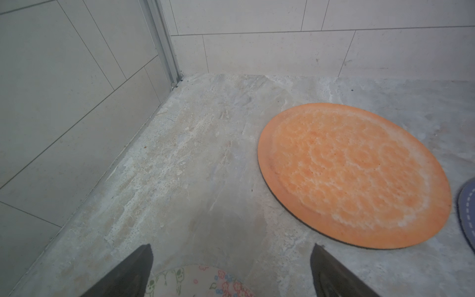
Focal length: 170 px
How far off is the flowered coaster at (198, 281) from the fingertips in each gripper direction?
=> left: 3 cm, then down: 7 cm, then forward: 2 cm
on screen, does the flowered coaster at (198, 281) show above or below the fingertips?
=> below
